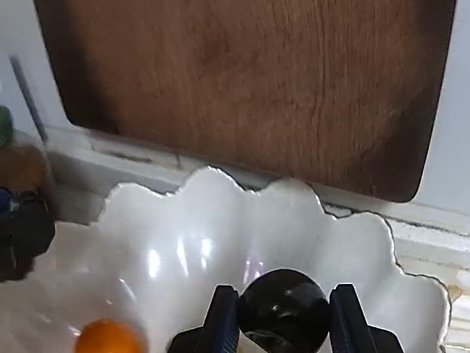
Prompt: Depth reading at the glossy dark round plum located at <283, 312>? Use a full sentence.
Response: The distance between the lens and the glossy dark round plum located at <283, 312> is 4.5 inches.

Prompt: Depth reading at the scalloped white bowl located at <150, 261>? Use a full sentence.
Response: The distance between the lens and the scalloped white bowl located at <150, 261> is 11.0 inches.

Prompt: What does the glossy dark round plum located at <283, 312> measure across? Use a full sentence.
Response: From the image, the width of the glossy dark round plum located at <283, 312> is estimated at 1.1 inches.

